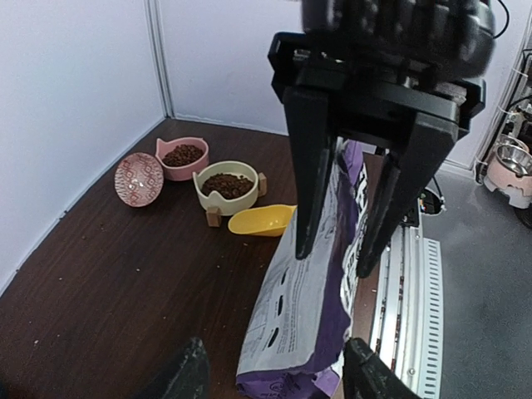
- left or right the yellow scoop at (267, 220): Left.
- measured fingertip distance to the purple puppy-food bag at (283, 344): 9 cm.
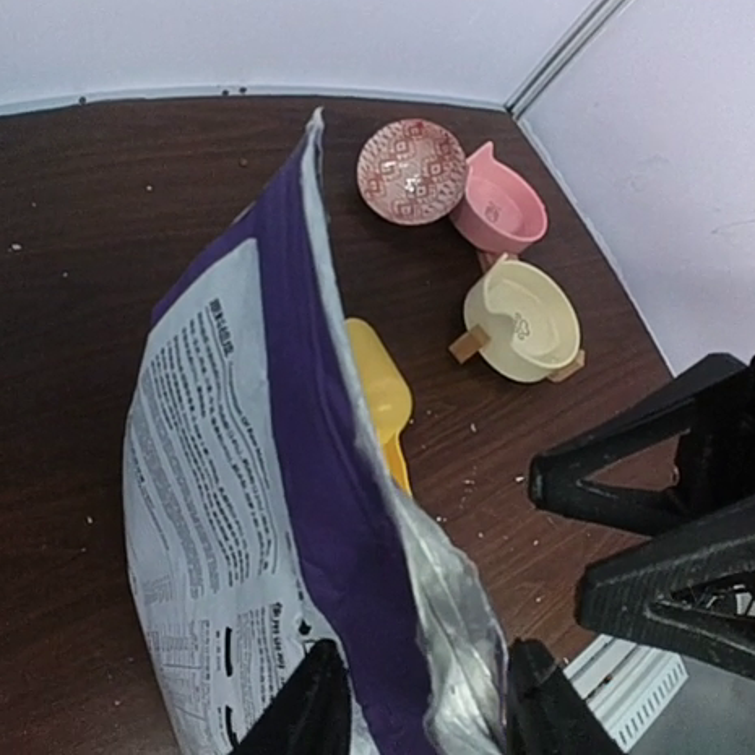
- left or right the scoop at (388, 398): Left.
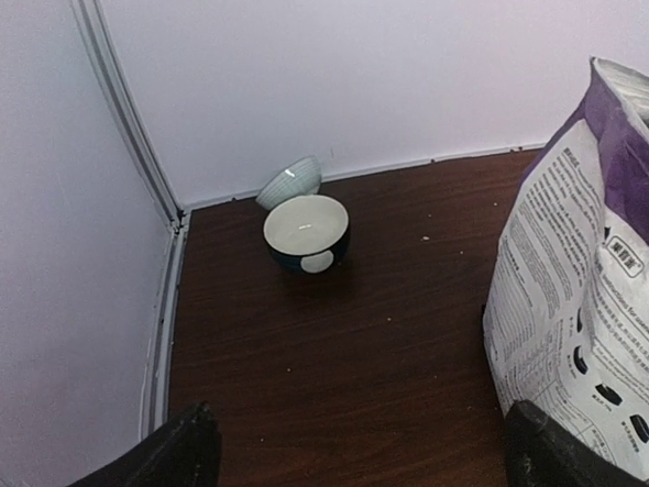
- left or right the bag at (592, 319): Right.
